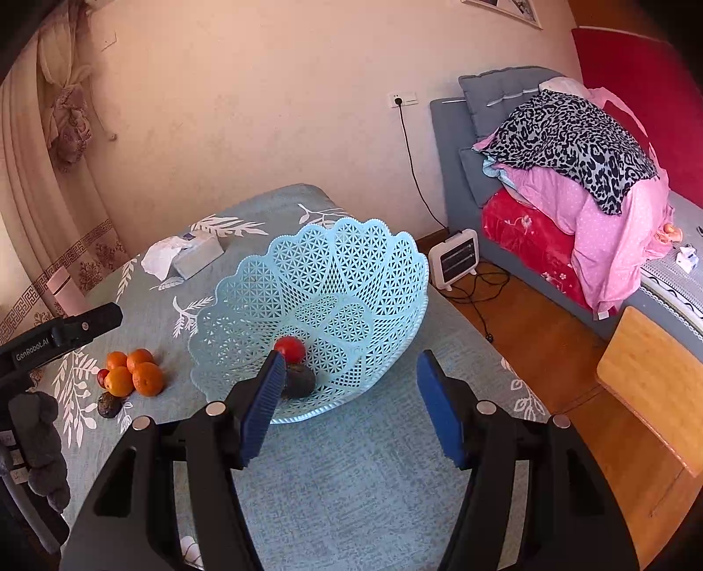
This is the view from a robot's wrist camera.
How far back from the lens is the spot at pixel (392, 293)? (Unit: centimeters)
23.5 cm
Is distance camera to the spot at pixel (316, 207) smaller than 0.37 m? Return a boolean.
false
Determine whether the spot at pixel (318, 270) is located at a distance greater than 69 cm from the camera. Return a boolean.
false
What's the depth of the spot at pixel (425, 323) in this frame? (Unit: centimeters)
22.5 cm
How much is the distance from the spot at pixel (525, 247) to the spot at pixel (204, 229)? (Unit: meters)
1.252 m
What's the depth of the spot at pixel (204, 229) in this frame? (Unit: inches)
21.9 in
